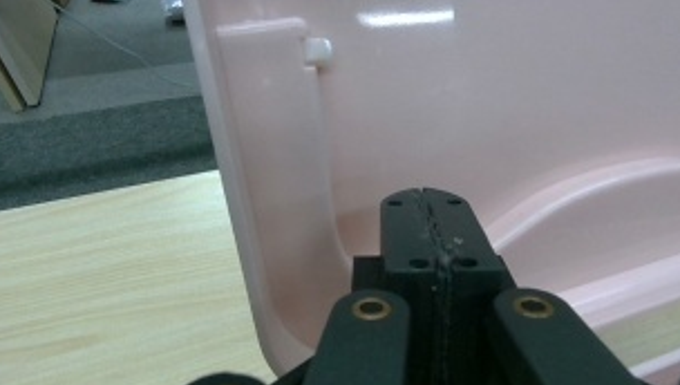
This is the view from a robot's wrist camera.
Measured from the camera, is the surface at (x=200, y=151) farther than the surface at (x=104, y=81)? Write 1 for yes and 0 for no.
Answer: 0
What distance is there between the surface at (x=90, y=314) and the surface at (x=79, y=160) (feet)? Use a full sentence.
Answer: A straight line from the surface at (x=90, y=314) to the surface at (x=79, y=160) would be 3.8 feet long.
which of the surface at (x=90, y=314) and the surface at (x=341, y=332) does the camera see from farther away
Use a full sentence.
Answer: For the surface at (x=90, y=314) versus the surface at (x=341, y=332), the deeper object is the surface at (x=90, y=314).
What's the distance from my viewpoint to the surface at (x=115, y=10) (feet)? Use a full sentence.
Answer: The distance from the camera to the surface at (x=115, y=10) comes out to 6.1 feet.
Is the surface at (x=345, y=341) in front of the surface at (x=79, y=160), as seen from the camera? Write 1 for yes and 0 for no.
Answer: 1
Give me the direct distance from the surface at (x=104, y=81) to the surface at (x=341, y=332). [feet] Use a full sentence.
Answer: A string stretched from the surface at (x=104, y=81) to the surface at (x=341, y=332) would measure 5.5 feet.
